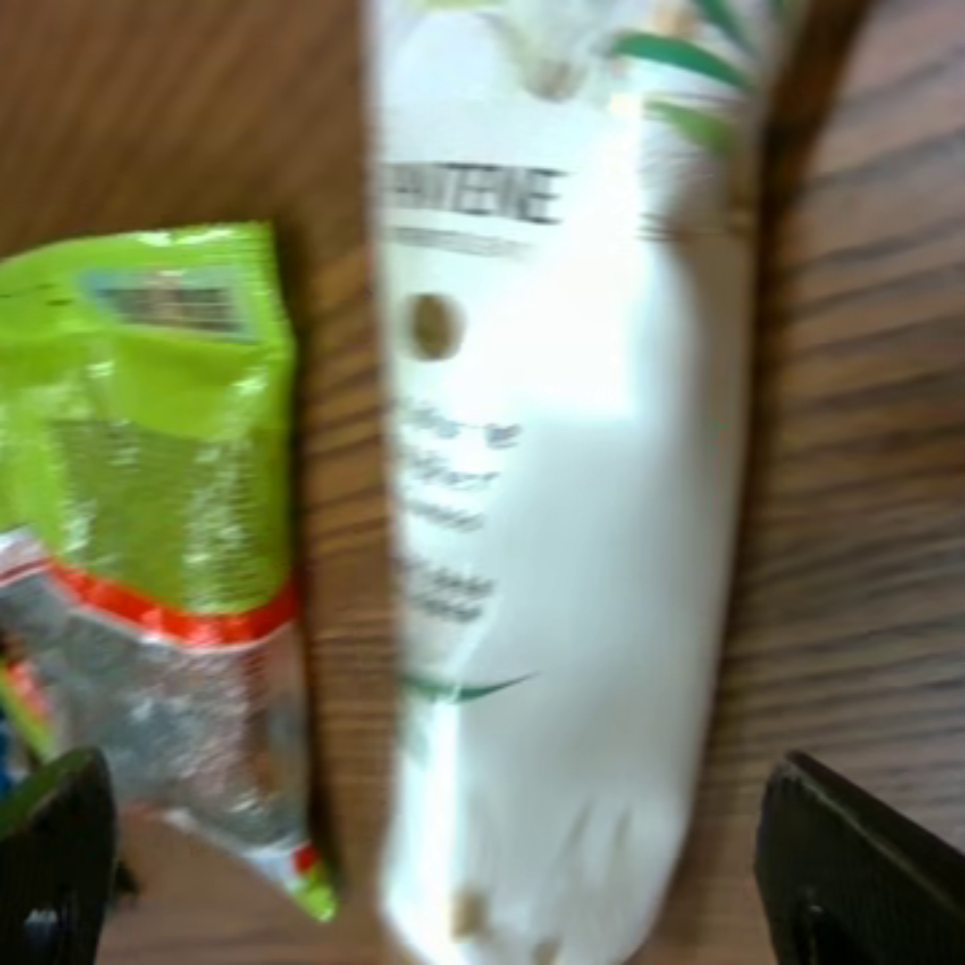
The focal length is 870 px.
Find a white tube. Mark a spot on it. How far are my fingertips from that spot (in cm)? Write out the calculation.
Where the fingertips would meet: at (429, 798), depth ~ 9.5 cm
White tube: at (561, 483), depth ~ 11.2 cm
Ahead = object depth - fingertip depth = 11.2 - 9.5 = 1.7 cm
Right of the fingertips ~ 1.7 cm
Down from the fingertips ~ -3.4 cm
Total distance = sqrt(ahead**2 + right**2 + down**2) = sqrt(1.7**2 + 1.7**2 + (-3.4)**2) = 4.2 cm
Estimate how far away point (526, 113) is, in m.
0.097
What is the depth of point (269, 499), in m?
0.184
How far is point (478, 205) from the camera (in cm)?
10.3
